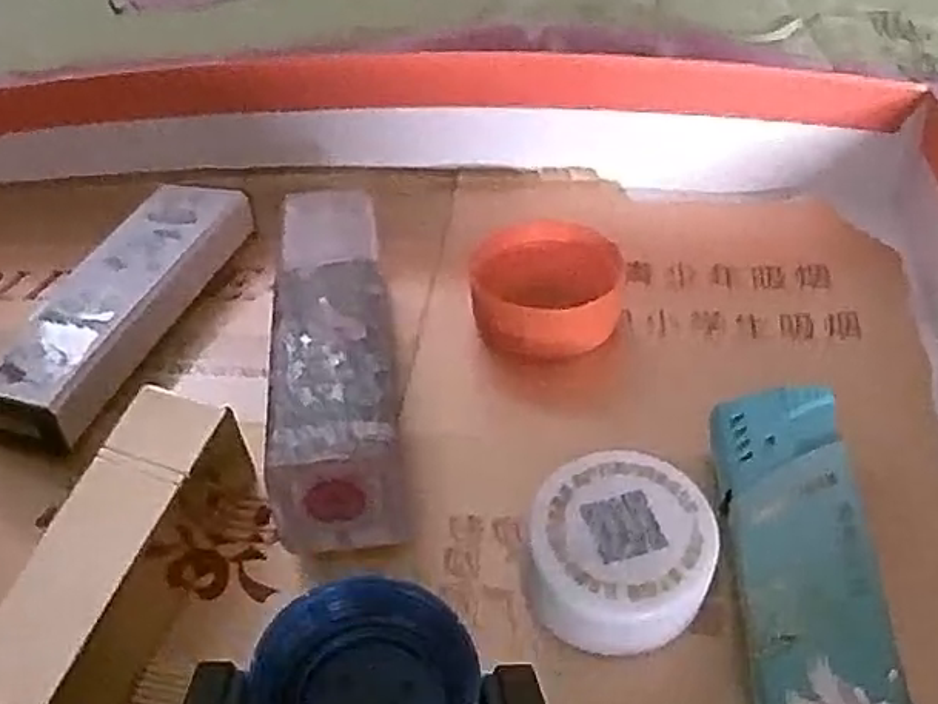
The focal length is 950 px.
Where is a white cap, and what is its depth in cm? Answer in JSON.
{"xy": [626, 550], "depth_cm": 13.3}
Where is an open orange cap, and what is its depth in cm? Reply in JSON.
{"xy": [546, 288], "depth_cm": 17.7}
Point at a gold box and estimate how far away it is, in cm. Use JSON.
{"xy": [122, 570], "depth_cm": 13.5}
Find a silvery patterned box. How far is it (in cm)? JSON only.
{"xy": [110, 319], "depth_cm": 17.9}
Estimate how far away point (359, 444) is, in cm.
13.9
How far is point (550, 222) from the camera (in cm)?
18.7
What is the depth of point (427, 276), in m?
0.195
